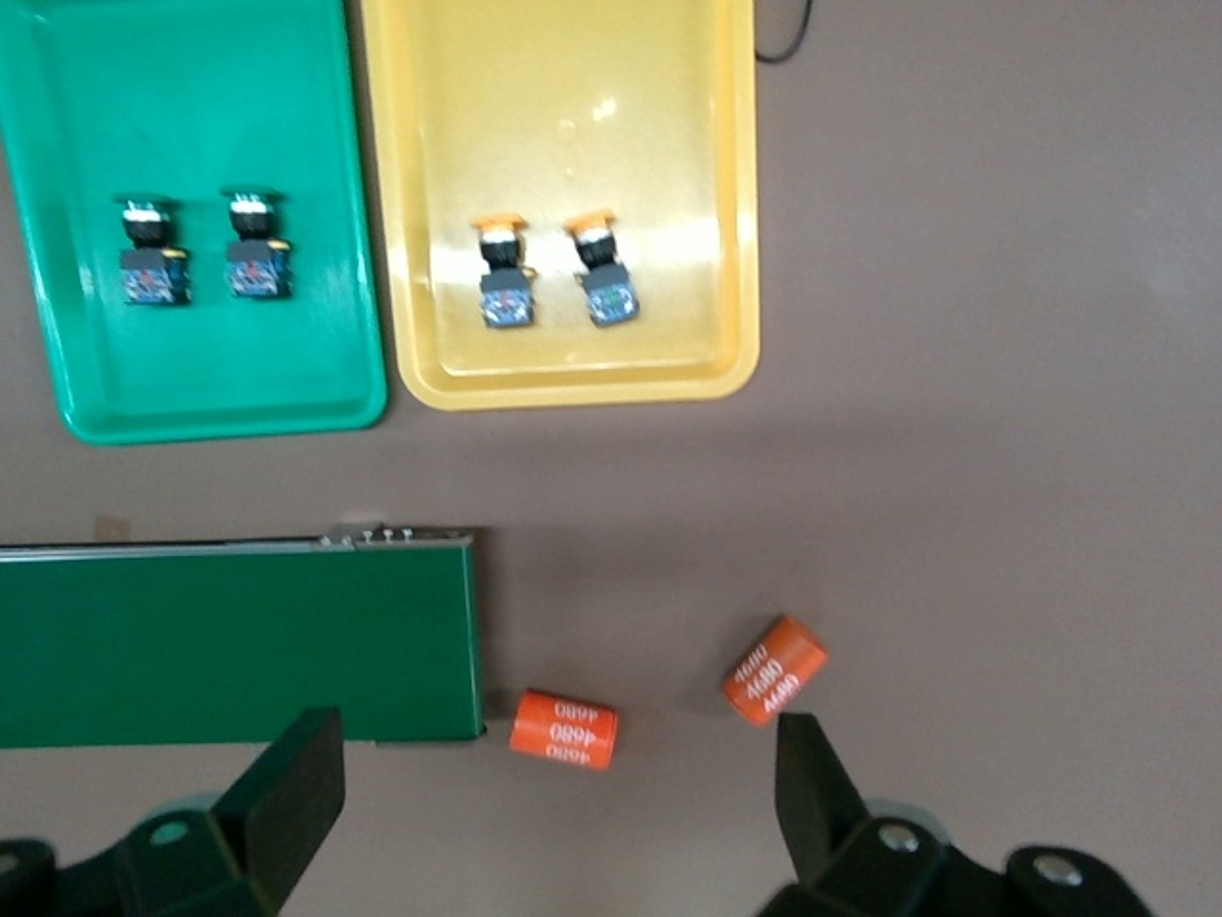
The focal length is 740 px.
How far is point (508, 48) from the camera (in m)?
0.527
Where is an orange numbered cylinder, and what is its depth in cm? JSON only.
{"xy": [787, 658], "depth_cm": 57.2}
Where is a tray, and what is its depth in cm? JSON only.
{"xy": [541, 109], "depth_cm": 53.5}
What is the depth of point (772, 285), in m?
0.553
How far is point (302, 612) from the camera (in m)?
0.536
